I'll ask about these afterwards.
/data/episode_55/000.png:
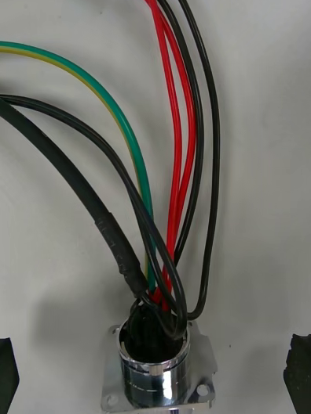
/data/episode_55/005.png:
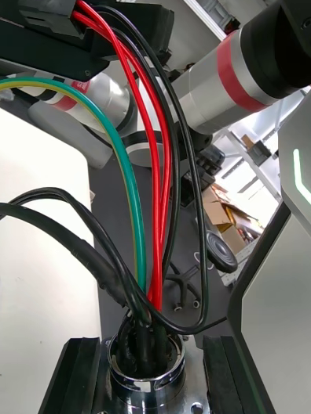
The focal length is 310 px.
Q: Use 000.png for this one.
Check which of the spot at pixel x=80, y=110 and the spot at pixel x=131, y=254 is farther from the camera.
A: The spot at pixel x=80, y=110
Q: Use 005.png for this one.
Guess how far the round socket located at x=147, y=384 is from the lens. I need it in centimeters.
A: 8.7 centimetres
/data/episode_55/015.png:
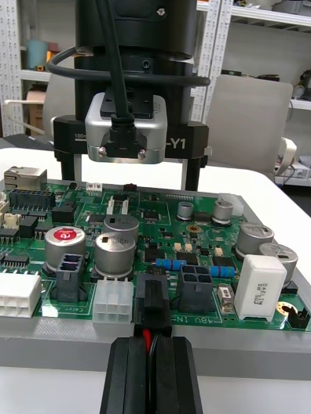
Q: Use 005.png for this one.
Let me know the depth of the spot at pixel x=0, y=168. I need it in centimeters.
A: 67.4 centimetres
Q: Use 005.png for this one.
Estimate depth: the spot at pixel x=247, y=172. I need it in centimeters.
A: 286.5 centimetres
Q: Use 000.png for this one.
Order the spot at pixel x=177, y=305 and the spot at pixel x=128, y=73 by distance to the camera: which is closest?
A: The spot at pixel x=177, y=305
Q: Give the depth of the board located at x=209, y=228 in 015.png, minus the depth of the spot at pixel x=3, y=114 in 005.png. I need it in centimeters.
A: -63.5 centimetres
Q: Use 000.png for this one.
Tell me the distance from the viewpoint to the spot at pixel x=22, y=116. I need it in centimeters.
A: 9.3 centimetres
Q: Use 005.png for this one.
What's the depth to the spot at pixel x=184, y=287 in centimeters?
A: 210.9 centimetres
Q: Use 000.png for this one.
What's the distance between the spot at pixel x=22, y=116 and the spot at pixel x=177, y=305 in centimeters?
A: 7.1 centimetres
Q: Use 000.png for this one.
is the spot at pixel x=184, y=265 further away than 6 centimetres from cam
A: Yes
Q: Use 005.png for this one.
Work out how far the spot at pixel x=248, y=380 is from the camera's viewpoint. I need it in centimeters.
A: 8.7 centimetres
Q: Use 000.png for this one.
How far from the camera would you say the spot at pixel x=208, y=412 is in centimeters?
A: 11.1 centimetres
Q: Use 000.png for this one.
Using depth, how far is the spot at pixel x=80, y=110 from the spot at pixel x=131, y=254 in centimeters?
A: 5.5 centimetres
